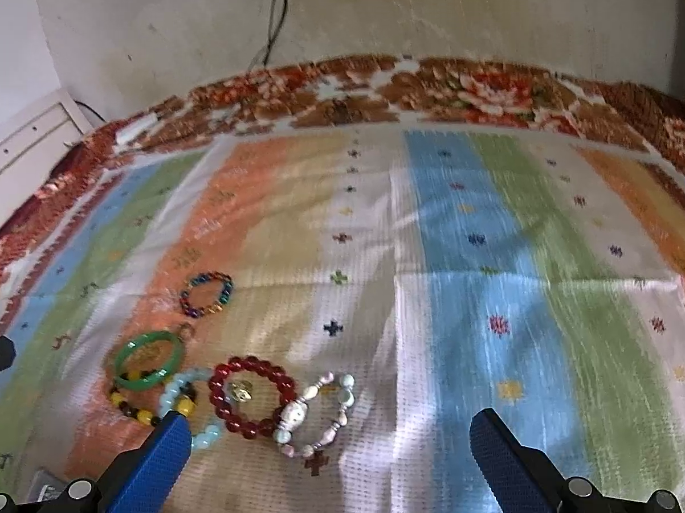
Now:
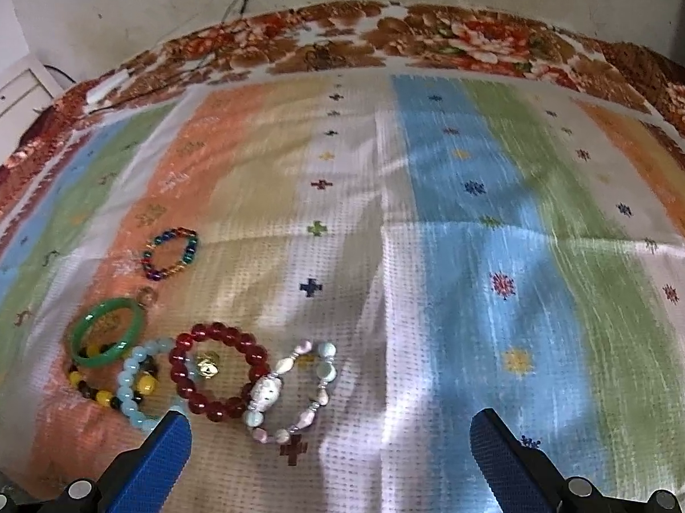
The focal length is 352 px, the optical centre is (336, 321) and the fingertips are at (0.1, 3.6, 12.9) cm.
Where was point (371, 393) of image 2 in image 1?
[383, 416]
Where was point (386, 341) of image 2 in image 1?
[397, 373]
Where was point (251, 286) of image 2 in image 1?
[280, 326]
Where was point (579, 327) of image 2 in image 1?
[567, 359]
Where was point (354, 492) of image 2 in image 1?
[368, 497]
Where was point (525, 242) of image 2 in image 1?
[520, 287]
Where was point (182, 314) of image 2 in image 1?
[218, 348]
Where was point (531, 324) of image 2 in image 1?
[523, 358]
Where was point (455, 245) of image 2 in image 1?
[457, 292]
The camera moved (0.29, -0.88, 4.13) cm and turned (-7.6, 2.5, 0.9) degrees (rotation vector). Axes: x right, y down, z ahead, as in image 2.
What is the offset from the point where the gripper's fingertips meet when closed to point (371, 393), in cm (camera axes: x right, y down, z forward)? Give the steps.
Same point in image 1: (383, 416)
Lens distortion: too large to triangulate
Estimated depth ≈ 20.4 cm
Right of the camera = (x − centre x) × depth / focal length = (371 − 336) × 20.4 / 352 = 2.0 cm
Down from the camera = (y − centre y) × depth / focal length = (393 − 321) × 20.4 / 352 = 4.2 cm
From the fingertips = (right, down, depth) − fingertips = (2.0, 4.2, 20.4) − (0.1, 3.6, 12.9) = (1.9, 0.6, 7.5) cm
If I closed now, would that point be between the fingertips? no
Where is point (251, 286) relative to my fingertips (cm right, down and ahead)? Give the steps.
Same point in image 1: (280, 326)
Lens distortion: too large to triangulate
Estimated depth ≈ 26.0 cm
Right of the camera ≈ -6.5 cm
Down from the camera ≈ -2.7 cm
From the fingertips = (right, down, depth) − fingertips = (-6.5, -2.7, 26.0) − (0.1, 3.6, 12.9) = (-6.6, -6.3, 13.1) cm
If I closed now, would that point be between the fingertips? no
